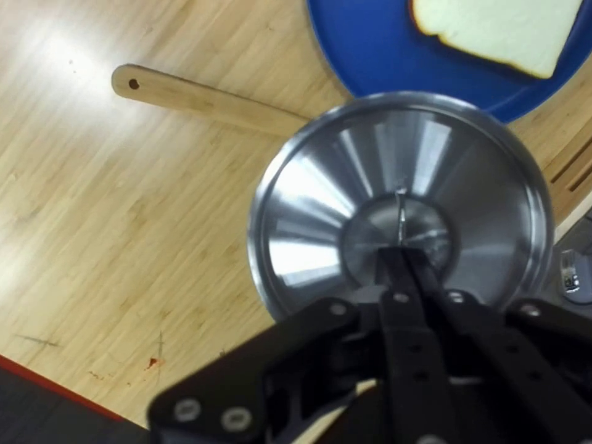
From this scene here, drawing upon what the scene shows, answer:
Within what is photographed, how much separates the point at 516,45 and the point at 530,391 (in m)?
0.335

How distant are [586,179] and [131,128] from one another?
37.6 cm

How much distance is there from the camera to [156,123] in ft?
1.189

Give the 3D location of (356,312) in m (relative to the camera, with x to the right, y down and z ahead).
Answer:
(0.016, 0.024, 0.120)

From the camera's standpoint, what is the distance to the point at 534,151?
0.400 m

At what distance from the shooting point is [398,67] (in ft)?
1.181

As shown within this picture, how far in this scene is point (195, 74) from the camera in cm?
35.0

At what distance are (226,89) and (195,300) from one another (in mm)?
194

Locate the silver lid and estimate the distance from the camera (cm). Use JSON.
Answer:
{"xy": [472, 185], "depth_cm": 18.0}

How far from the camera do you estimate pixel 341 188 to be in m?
0.187

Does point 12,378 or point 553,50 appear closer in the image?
point 553,50

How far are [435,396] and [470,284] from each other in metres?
0.115

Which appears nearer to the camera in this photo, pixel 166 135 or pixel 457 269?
pixel 457 269

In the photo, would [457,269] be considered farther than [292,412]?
Yes

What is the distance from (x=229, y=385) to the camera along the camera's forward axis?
9.2 cm

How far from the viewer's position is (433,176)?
0.181 metres

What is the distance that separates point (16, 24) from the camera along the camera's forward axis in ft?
1.079

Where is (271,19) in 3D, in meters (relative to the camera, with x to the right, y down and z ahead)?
(-0.018, -0.151, 0.340)
